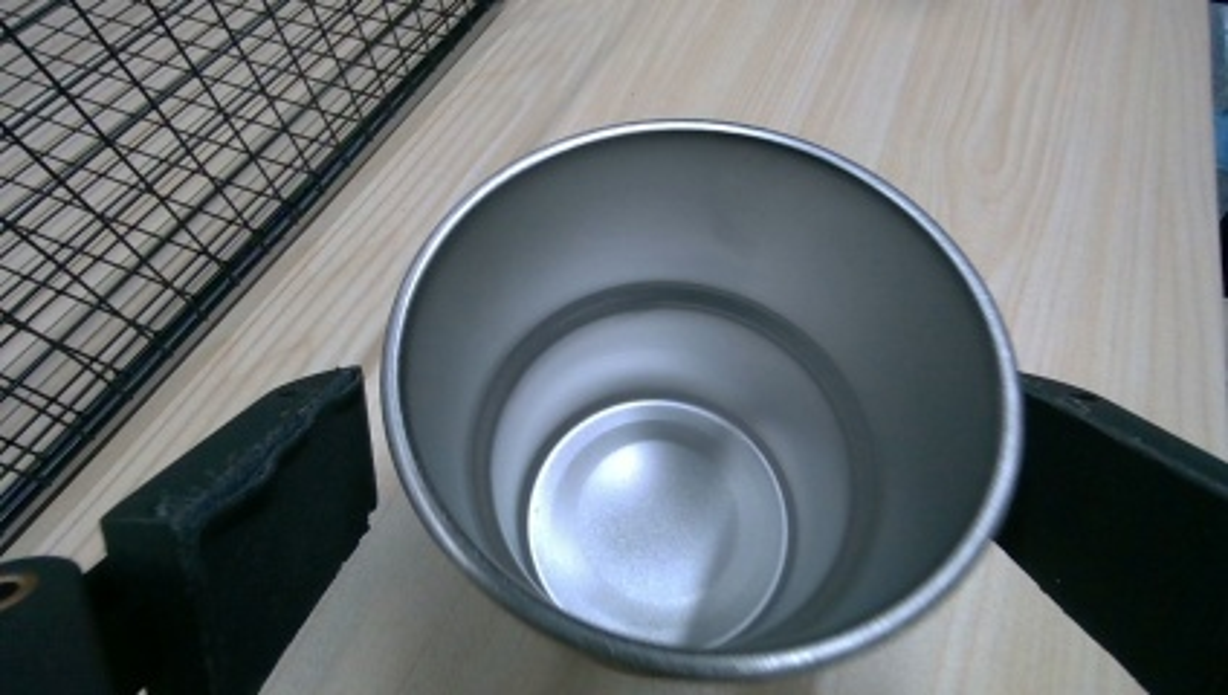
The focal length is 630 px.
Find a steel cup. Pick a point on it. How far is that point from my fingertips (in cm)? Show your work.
Where the fingertips would meet: pixel (667, 389), depth ≈ 11.4 cm
Steel cup: pixel (696, 421), depth ≈ 13.7 cm
Ahead = object depth − fingertip depth = 13.7 − 11.4 = 2.3 cm
Right of the fingertips ≈ 0.8 cm
Down from the fingertips ≈ 0.8 cm
Distance = √(ahead² + right² + down²) = √(2.3² + 0.8² + 0.8²) = 2.6 cm
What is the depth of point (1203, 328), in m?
0.180
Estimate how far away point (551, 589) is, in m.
0.115
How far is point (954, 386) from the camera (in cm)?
8.0
